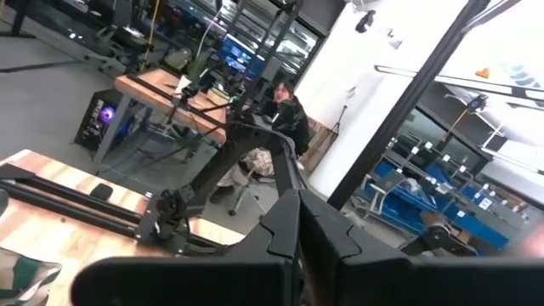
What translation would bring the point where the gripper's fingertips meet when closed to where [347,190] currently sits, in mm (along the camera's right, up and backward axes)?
(192, -78, -648)

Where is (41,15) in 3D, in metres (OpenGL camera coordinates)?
(-3.142, 1.890, -3.685)

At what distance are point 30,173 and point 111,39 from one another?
3.902 meters

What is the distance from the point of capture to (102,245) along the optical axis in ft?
2.161

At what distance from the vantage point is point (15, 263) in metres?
0.365

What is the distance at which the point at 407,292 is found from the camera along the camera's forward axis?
0.036 meters

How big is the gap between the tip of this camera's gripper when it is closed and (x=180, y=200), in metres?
0.640

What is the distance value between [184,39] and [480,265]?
4.305 metres

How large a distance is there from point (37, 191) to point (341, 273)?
0.849 m

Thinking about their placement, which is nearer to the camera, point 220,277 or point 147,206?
point 220,277

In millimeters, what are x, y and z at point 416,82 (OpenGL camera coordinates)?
(348, 176, -663)

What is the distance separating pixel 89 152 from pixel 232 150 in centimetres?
222.9

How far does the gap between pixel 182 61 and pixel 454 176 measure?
4516 mm

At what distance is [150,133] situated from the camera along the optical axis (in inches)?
122.53

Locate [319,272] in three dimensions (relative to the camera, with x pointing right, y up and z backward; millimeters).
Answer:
(12, -32, -75)

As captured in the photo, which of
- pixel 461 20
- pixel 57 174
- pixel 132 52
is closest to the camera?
pixel 461 20

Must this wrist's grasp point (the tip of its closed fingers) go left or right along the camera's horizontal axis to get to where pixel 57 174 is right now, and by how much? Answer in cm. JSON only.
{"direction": "left", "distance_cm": 60.8}

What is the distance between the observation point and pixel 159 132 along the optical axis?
126.55 inches

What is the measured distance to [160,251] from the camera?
73.5cm

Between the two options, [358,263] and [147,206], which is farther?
[147,206]

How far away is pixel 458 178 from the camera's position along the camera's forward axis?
441.9cm

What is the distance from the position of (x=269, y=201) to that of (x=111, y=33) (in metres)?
3.168

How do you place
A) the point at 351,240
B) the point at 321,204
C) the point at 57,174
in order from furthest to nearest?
1. the point at 57,174
2. the point at 321,204
3. the point at 351,240

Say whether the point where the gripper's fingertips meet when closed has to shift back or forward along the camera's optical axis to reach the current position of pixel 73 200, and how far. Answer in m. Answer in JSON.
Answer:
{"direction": "forward", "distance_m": 0.599}

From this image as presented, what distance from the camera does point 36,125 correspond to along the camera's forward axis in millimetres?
2281

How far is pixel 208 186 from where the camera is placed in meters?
0.697

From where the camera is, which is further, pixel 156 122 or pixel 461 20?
pixel 156 122
